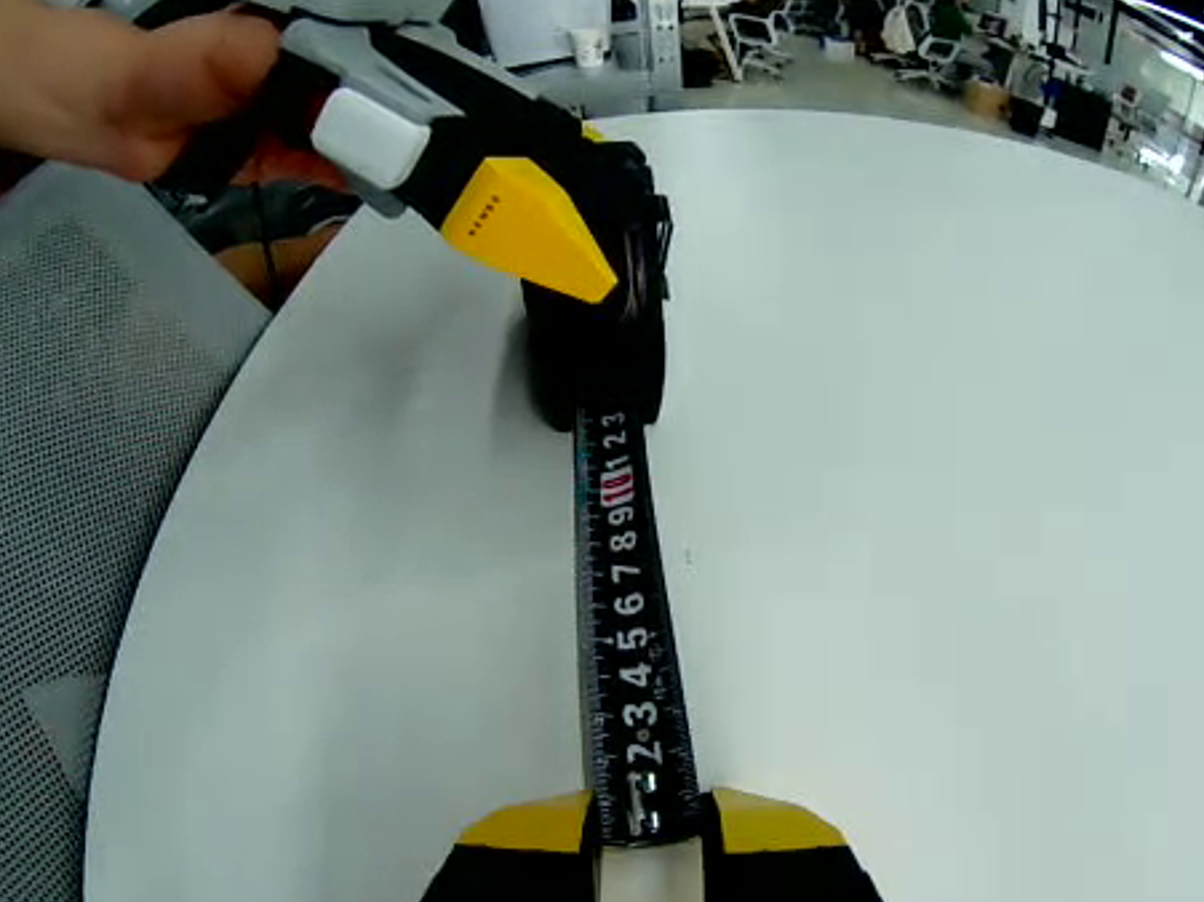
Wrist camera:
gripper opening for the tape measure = 2.3 cm
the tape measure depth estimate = 11.7 cm
